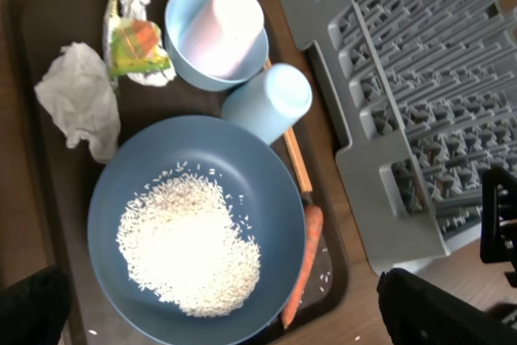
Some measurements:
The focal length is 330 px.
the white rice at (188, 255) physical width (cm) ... 11
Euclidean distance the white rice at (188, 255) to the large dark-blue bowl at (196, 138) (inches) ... 4
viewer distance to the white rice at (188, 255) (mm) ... 317
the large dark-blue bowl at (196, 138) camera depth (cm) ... 33
